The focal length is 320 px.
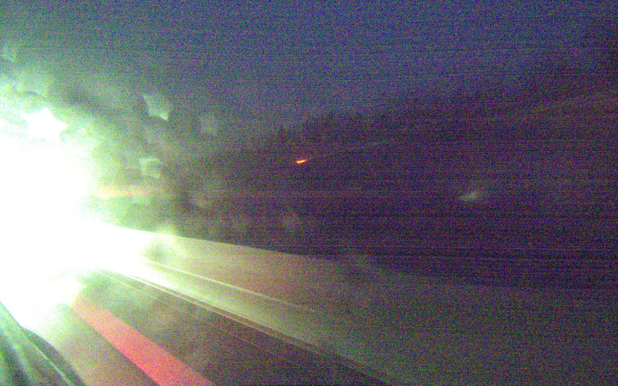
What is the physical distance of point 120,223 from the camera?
763 centimetres

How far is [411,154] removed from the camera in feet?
103

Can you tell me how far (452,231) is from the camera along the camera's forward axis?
10.8 feet

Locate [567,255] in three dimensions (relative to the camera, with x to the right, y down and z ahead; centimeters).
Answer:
(202, 47, 246)

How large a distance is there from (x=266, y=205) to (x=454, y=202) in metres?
3.16

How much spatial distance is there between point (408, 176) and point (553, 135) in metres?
10.5

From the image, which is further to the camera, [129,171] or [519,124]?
[129,171]

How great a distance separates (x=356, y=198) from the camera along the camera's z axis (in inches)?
192

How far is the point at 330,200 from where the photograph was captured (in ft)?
16.5

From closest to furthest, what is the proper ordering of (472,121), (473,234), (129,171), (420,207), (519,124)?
(473,234)
(420,207)
(519,124)
(472,121)
(129,171)

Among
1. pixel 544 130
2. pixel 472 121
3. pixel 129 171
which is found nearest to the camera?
pixel 544 130

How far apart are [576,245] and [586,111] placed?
28.7m

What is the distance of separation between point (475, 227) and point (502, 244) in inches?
15.5

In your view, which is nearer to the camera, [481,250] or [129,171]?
[481,250]

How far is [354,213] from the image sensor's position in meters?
4.44

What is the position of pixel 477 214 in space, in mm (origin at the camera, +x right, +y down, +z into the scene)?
(1877, 234, 3475)

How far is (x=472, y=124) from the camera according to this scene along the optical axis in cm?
3092

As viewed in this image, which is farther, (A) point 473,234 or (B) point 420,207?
(B) point 420,207

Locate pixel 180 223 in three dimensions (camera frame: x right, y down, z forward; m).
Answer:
(-2.50, 0.61, 6.46)

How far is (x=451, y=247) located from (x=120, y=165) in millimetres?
43271

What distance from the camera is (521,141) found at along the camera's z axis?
24.2 meters

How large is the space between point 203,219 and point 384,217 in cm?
391

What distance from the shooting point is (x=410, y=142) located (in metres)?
33.9
